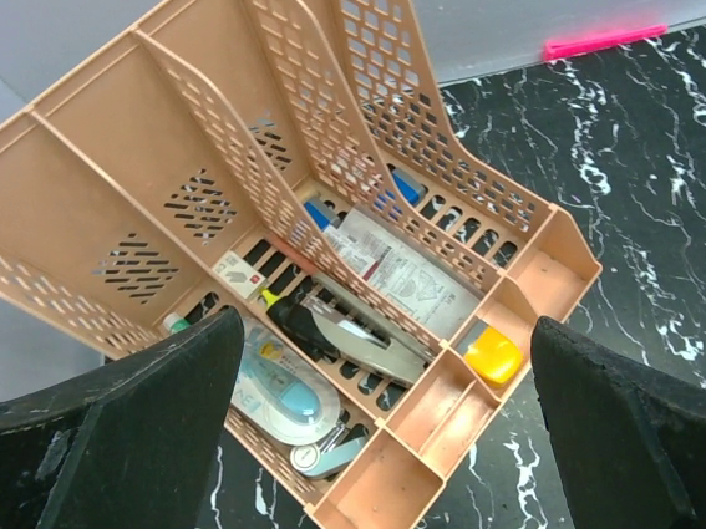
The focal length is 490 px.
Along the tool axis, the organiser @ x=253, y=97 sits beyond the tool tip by 30 cm.
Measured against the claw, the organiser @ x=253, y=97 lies left.
